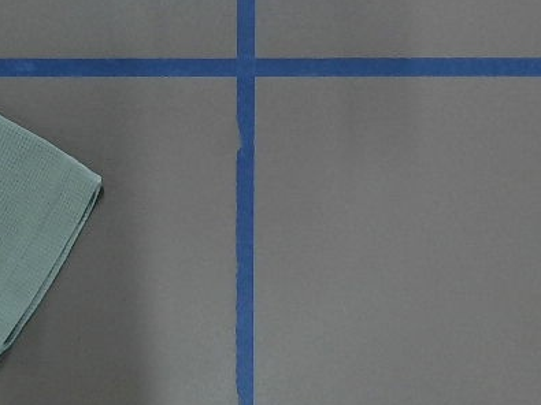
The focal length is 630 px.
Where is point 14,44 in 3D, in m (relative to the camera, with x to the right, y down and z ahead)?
(-0.139, -0.086, 0.338)

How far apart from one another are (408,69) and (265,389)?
19.5 cm

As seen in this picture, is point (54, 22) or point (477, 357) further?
point (477, 357)

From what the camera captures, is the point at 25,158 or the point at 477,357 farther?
the point at 477,357

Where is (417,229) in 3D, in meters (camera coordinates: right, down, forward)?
(0.081, 0.015, 0.356)

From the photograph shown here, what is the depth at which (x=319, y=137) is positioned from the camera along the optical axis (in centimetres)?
35.1

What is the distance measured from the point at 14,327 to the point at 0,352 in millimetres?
15

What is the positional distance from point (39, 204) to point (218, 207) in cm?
9.8

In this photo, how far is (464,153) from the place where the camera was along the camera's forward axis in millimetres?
356

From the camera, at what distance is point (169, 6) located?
34.2 centimetres

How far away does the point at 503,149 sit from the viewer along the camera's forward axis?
357mm

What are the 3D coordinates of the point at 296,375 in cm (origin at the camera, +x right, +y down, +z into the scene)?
(1.4, 9.7, 35.6)

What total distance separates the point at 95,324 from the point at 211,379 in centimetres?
7.2

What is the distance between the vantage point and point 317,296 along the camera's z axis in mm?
354

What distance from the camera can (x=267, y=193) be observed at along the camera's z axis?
0.35 m

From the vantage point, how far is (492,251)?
0.36m

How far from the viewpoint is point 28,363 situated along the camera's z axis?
347 mm

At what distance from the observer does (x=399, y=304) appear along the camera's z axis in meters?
0.36

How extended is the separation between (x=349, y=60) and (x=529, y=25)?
0.328 feet

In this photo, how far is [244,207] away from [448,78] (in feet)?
0.43
